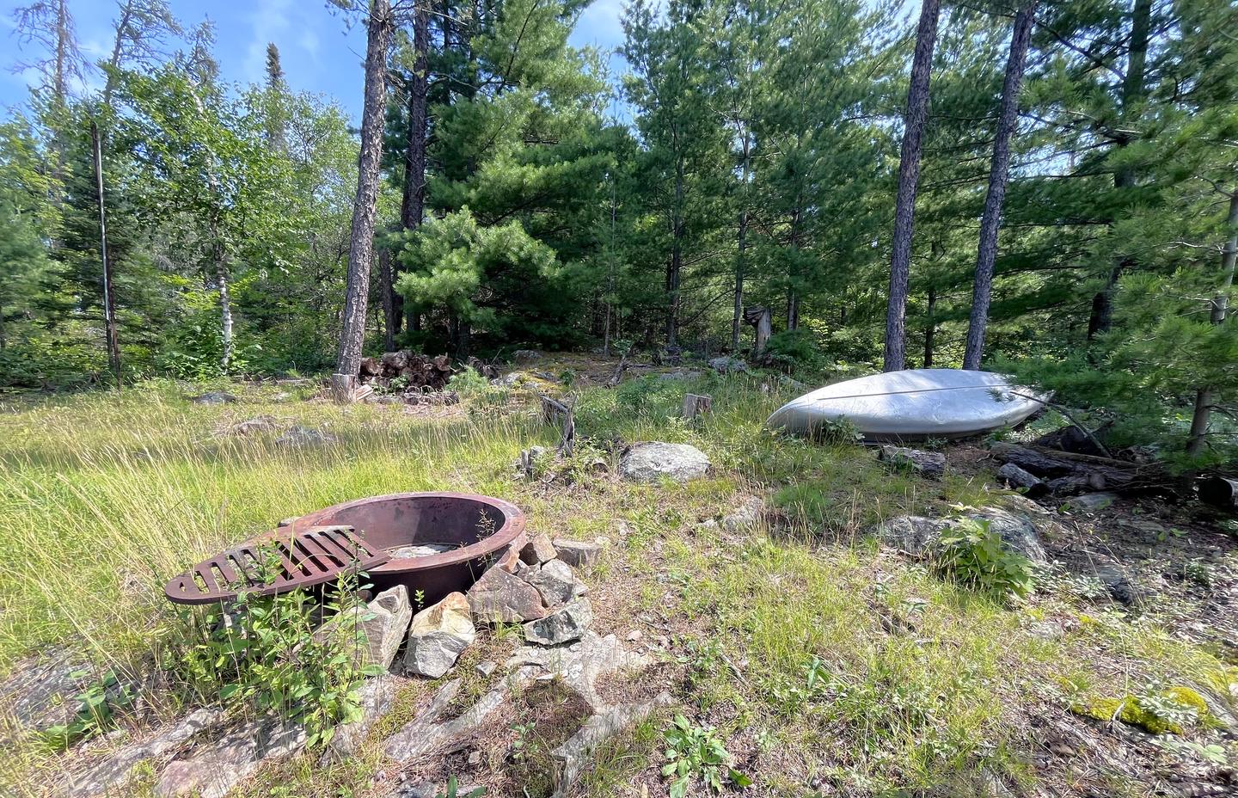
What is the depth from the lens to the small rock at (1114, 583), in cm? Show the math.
Edge pixels: (1104, 565), (1133, 603)
Physical span parallel to the image plane ≈ 24.6 cm
Span in the image = sqrt((1133 - 1104)^2 + (603 - 565)^2) = 48 px
Focal length ≈ 450 px
Distance from the camera = focal length * physical span / span in the image = 450 * 24.6 / 48 = 230.6 cm
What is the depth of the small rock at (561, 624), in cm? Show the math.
Edge pixels: (525, 640), (591, 607)
Physical span parallel to the image plane ≈ 31.8 cm
Span in the image = sqrt((591 - 525)^2 + (640 - 607)^2) = 74 px
Distance from the camera = focal length * physical span / span in the image = 450 * 31.8 / 74 = 193.4 cm
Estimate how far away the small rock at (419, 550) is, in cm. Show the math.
Edge pixels: (389, 554), (459, 547)
Physical span parallel to the image plane ≈ 40.8 cm
Span in the image = sqrt((459 - 389)^2 + (554 - 547)^2) = 70 px
Distance from the camera = focal length * physical span / span in the image = 450 * 40.8 / 70 = 262.3 cm
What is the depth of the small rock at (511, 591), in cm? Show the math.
Edge pixels: (466, 596), (541, 596)
Physical span parallel to the image plane ≈ 33.7 cm
Span in the image = 541 - 466 = 75 px
Distance from the camera = focal length * physical span / span in the image = 450 * 33.7 / 75 = 202.2 cm
